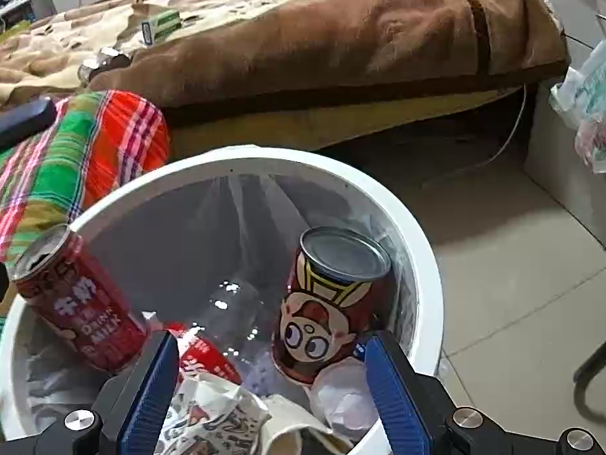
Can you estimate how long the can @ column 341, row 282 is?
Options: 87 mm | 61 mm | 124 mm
87 mm
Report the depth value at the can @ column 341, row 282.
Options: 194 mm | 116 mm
194 mm
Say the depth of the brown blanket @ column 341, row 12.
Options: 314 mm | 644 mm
644 mm
